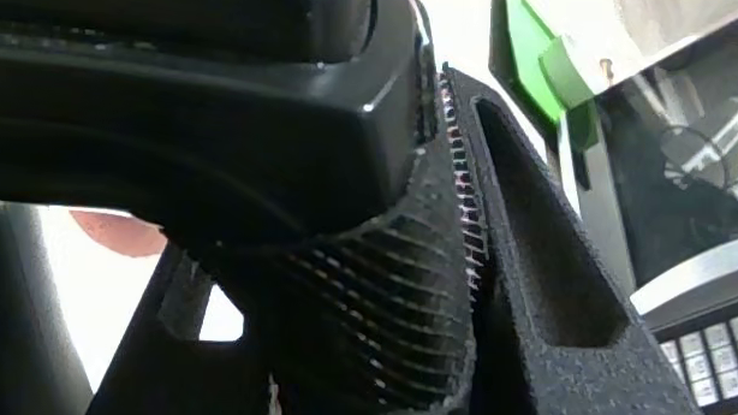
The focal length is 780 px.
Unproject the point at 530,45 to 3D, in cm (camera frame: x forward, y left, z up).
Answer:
(103.5, -21.2, 21.7)

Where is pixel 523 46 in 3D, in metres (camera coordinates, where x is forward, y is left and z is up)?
(1.005, -0.197, 0.209)

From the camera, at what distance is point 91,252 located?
35.9 centimetres

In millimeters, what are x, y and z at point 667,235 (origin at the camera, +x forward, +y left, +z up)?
(719, -263, -22)

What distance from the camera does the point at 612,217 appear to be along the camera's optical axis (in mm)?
788

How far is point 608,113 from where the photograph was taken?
903mm

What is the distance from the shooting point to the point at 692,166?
75.4 centimetres

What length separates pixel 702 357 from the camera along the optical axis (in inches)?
24.35

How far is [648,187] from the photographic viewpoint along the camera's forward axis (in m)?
0.781

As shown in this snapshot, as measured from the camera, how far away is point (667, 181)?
768 millimetres

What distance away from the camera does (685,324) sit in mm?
645

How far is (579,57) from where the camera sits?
3.385 ft
